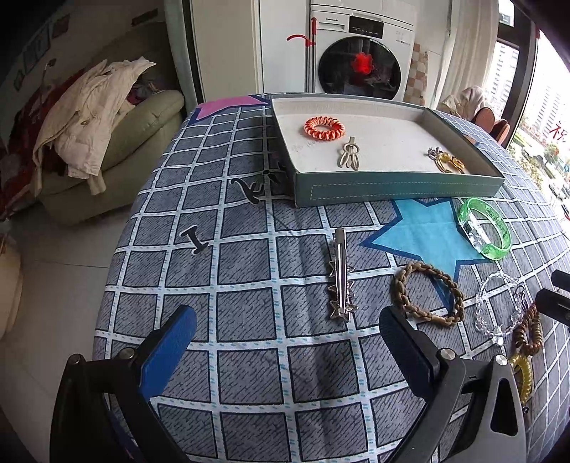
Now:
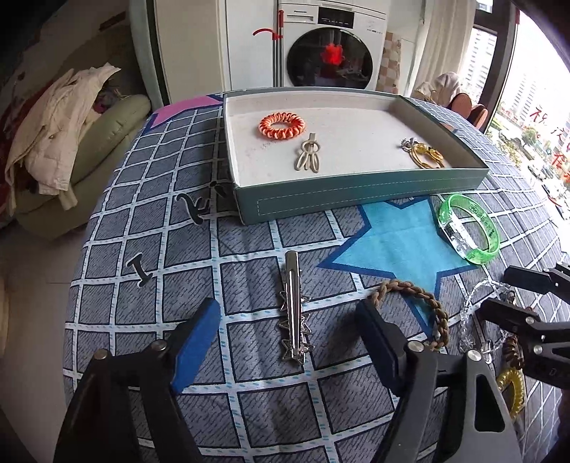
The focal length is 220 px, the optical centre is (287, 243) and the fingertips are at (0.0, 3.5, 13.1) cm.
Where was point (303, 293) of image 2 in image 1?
[348, 264]
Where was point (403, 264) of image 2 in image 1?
[428, 251]
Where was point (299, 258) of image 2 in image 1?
[345, 236]
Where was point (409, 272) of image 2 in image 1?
[433, 257]
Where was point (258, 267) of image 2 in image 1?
[309, 241]
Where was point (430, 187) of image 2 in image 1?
[452, 190]
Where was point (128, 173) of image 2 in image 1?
[177, 158]
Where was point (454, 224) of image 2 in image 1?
[472, 222]
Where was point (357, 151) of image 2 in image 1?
[390, 155]
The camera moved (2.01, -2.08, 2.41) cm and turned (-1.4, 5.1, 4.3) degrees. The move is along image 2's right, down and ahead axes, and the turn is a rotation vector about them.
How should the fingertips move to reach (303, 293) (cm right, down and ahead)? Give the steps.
In image 1: (348, 264)
Lens distortion: small
Corrected for the turn = (348, 264) rotated by (1.4, -5.1, -4.3) degrees = (328, 254)
Parallax in y = 254 - 293 = -39 px
Pixels from centre = 254 - 243 = 11 px
Depth = (focal length * move down - pixels from centre * move ahead) / parallax = (220 * (-2.08) - 11 * 2.41) / (-39) = (-457.6 - 26.51) / (-39) = -484.11 / (-39) = 12.4 cm
Right of the camera = (x - centre x) * depth / focal length = (303 - 287) * 12.4 / 220 = 0.9 cm
Down from the camera = (y - centre y) * depth / focal length = (293 - 243) * 12.4 / 220 = 2.8 cm
From the fingertips = (right, down, depth) - fingertips = (0.9, 2.8, 12.4) - (0.0, 3.5, 13.1) = (0.9, -0.7, -0.7) cm
Between the fingers? yes
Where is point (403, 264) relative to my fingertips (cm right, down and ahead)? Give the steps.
In image 1: (428, 251)
Lens distortion: too large to triangulate
Estimated depth ~ 13.9 cm
Right of the camera ~ 8.2 cm
Down from the camera ~ 1.5 cm
From the fingertips = (right, down, depth) - fingertips = (8.2, 1.5, 13.9) - (0.0, 3.5, 13.1) = (8.2, -2.0, 0.8) cm
Between the fingers? no
